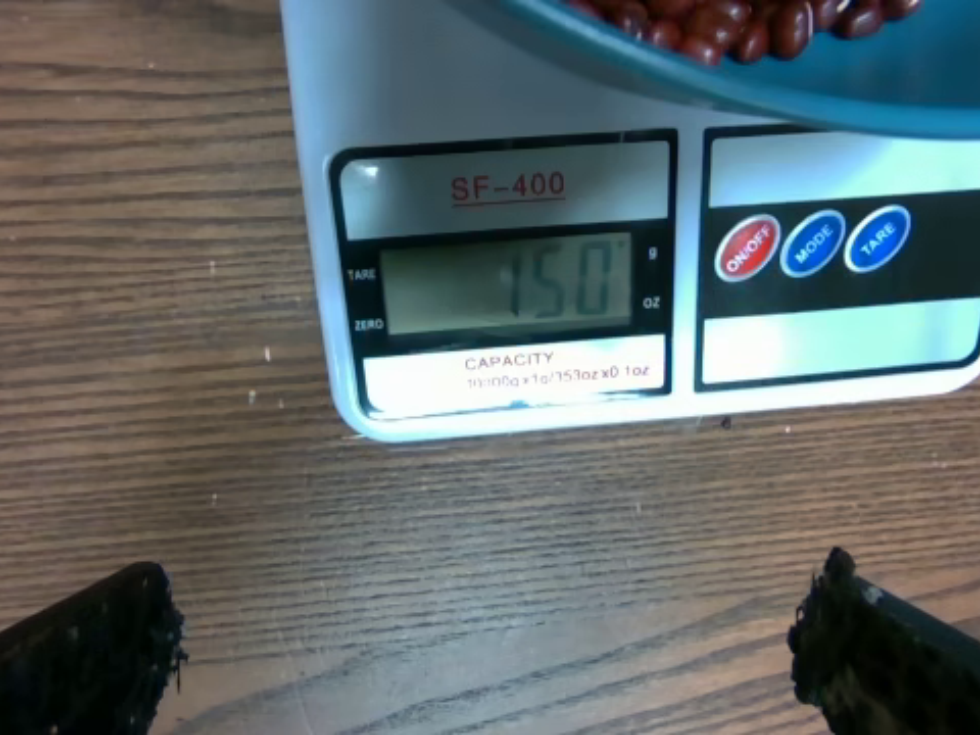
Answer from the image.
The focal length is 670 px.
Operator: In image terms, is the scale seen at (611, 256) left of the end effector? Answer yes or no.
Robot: No.
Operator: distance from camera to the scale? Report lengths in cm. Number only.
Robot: 13.8
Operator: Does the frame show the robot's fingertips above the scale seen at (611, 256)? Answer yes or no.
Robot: No.
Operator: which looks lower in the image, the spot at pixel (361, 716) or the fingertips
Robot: The spot at pixel (361, 716).
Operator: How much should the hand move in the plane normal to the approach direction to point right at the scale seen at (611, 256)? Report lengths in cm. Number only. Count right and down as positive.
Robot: (2.3, -3.3)
